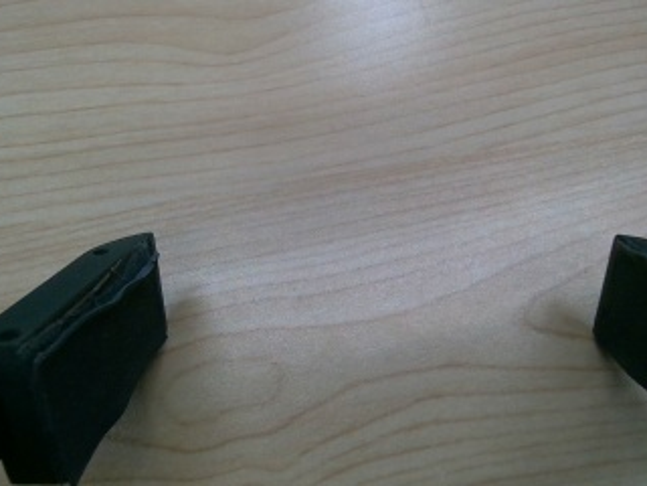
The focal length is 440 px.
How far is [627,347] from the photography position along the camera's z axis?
7.7 centimetres

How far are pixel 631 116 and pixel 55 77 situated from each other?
0.165 m

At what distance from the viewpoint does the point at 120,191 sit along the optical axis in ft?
0.372

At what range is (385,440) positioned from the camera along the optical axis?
0.289ft

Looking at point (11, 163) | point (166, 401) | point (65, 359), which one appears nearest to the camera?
point (65, 359)

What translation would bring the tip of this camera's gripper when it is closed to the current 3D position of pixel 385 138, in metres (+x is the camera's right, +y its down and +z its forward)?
(0.004, -0.030, 0.006)

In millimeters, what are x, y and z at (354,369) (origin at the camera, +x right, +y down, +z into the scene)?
(7, 27, 94)

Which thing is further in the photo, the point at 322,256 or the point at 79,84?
the point at 79,84

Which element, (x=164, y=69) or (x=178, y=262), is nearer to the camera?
(x=178, y=262)

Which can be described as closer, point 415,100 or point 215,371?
point 215,371

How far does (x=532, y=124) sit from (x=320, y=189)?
0.202ft

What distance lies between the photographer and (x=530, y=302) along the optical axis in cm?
9.9

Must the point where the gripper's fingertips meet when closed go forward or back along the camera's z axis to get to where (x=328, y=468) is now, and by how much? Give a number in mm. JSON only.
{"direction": "back", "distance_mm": 25}

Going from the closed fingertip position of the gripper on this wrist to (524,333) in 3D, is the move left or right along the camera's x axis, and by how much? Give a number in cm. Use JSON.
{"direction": "right", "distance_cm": 3.2}

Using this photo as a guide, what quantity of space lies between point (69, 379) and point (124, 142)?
77 mm

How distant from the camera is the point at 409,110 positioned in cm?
12.1

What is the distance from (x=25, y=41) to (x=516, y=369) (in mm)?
165

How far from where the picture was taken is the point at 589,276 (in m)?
0.101

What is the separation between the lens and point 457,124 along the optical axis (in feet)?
0.391

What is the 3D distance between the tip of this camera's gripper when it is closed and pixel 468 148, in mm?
38

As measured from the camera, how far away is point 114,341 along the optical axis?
0.070 metres

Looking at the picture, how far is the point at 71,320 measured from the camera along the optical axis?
62 mm

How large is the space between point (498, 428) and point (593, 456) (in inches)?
0.75

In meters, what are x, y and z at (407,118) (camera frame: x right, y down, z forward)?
(0.023, -0.034, 0.120)

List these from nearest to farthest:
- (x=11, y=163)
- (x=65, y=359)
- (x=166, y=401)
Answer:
1. (x=65, y=359)
2. (x=166, y=401)
3. (x=11, y=163)

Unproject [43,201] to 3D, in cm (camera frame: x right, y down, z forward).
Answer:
(-7.1, -1.1, 11.3)

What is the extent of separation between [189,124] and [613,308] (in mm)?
109
